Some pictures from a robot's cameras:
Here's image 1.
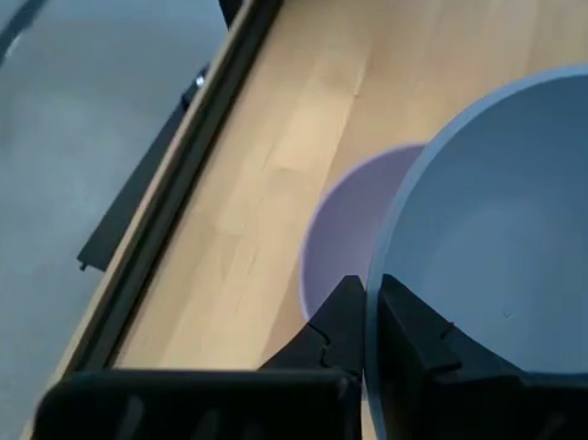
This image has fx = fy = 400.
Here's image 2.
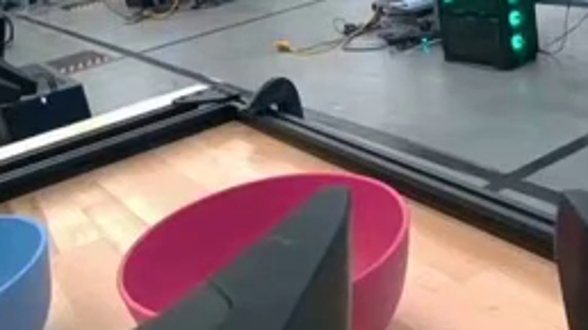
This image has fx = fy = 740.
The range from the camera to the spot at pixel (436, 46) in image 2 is 4142 mm.
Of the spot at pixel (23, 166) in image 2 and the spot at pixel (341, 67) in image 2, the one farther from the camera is the spot at pixel (341, 67) in image 2.
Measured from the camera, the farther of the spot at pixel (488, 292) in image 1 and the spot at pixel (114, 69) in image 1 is the spot at pixel (114, 69) in image 1.
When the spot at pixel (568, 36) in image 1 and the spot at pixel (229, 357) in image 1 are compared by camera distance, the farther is the spot at pixel (568, 36) in image 1.
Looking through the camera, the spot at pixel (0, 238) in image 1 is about 1304 mm away.
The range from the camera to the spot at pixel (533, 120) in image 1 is 112 mm.
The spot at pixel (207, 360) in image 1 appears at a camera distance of 290 mm.
